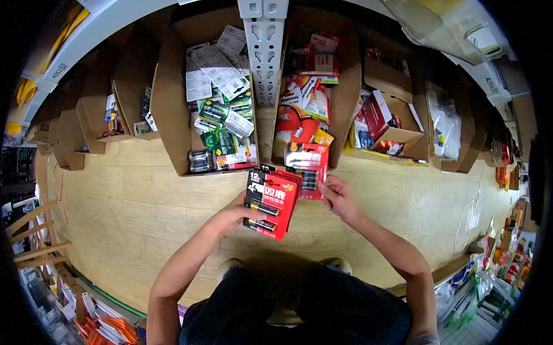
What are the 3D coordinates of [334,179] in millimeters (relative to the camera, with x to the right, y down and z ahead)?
(128, 1, 348)

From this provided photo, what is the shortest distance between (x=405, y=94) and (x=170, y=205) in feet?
2.74

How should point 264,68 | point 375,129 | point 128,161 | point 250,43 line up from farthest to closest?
point 128,161, point 375,129, point 264,68, point 250,43

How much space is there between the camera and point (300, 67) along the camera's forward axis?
429mm

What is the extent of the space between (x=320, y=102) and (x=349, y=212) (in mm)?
296

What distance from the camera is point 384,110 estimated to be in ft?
1.18

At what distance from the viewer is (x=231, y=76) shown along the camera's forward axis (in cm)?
40.0

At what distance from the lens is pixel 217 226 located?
315 millimetres

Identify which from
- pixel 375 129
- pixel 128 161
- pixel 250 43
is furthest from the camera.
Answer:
pixel 128 161

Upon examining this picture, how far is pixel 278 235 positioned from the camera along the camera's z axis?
0.31 m

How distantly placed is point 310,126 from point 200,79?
12.91 inches

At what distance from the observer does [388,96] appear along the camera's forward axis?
1.316ft

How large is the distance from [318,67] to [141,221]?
0.77 metres

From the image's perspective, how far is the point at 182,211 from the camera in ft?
1.63

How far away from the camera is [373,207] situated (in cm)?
51.3

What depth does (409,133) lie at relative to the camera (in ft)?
1.28

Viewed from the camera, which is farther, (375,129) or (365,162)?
(365,162)

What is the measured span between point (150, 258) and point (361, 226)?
27.57 inches

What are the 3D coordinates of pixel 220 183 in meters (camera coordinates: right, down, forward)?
(-0.150, 0.012, 0.497)

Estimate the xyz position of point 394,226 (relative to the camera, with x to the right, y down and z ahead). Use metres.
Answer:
(0.439, 0.171, 0.512)

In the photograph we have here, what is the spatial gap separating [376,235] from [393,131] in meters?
0.30

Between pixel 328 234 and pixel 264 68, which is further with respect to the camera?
pixel 328 234
